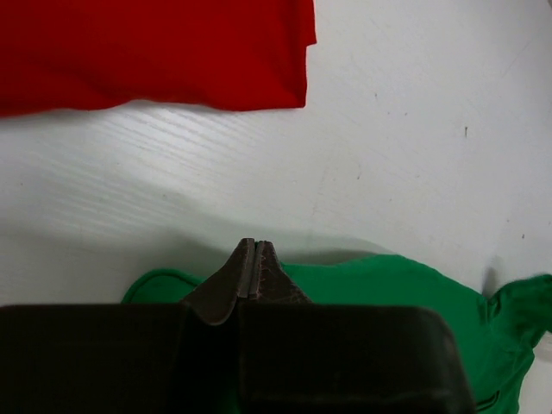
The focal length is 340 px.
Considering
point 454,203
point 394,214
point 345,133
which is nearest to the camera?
point 345,133

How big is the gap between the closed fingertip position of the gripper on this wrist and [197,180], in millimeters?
61

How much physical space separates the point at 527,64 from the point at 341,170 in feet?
0.87

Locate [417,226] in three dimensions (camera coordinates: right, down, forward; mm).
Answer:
(133, 14, 301)

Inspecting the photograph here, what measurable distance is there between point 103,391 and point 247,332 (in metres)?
0.01

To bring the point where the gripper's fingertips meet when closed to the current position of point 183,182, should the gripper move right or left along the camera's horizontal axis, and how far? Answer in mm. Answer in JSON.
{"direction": "left", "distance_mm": 41}

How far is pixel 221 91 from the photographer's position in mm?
164

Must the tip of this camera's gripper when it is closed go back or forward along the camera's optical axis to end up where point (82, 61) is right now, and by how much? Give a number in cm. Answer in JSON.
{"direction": "back", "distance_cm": 3.2}

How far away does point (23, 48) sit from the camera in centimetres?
10.9

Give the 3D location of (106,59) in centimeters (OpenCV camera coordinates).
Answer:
(-5.9, -5.5, 12.2)

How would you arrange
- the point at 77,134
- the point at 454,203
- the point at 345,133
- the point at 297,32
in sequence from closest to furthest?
1. the point at 77,134
2. the point at 297,32
3. the point at 345,133
4. the point at 454,203

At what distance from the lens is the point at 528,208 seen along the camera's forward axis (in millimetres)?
411

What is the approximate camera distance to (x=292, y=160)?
0.714 feet

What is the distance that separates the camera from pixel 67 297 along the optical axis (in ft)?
0.54

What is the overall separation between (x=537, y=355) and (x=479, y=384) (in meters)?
0.19

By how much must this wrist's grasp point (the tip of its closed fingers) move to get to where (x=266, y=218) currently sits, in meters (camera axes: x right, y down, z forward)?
(0.004, -0.011, 0.067)

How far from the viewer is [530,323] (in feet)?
1.46

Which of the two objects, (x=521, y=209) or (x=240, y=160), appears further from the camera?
(x=521, y=209)

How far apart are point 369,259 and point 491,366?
0.31 metres

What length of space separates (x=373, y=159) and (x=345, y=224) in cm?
5.3

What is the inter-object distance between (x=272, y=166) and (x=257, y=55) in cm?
6.5

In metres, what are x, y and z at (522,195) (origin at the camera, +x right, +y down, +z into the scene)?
(0.299, -0.018, 0.396)

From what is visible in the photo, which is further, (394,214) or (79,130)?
(394,214)

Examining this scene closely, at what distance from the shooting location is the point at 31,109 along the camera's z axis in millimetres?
124

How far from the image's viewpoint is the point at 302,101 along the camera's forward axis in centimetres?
19.9

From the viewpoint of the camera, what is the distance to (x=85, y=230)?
6.42 inches

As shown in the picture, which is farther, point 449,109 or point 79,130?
point 449,109
